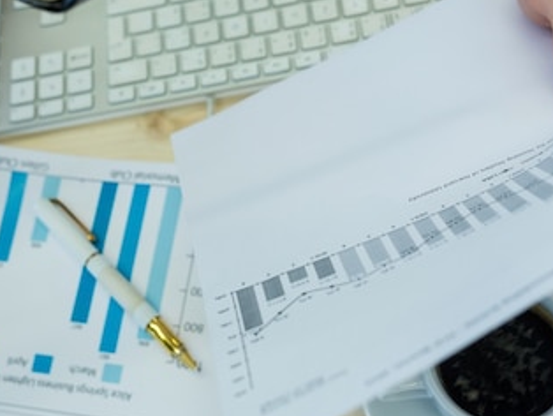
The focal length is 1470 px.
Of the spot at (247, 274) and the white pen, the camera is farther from the white pen.
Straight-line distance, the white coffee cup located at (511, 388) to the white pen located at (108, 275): twenty-five centimetres.
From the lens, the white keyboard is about ninety-six centimetres away.
